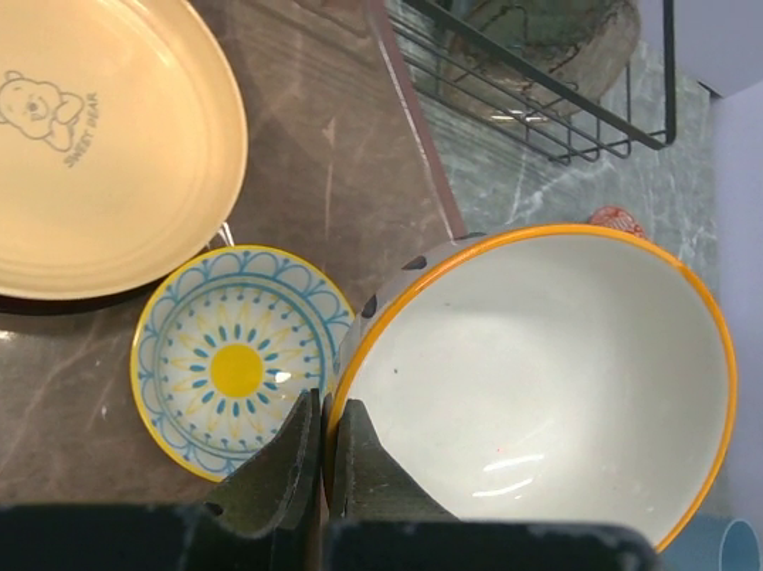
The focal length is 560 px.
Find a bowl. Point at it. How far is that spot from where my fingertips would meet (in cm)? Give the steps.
Where the fingertips would meet: pixel (337, 409), depth ≈ 14.9 cm
Bowl: pixel (243, 329), depth ≈ 32.4 cm
Forward = object depth - fingertip depth = 32.4 - 14.9 = 17.5 cm
Right of the fingertips ≈ -6.2 cm
Down from the fingertips ≈ -2.6 cm
Total distance = √(forward² + right² + down²) = √(17.5² + (-6.2)² + (-2.6)²) = 18.7 cm
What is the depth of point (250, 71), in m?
0.386
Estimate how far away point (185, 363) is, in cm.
30.4
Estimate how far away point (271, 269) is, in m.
0.302
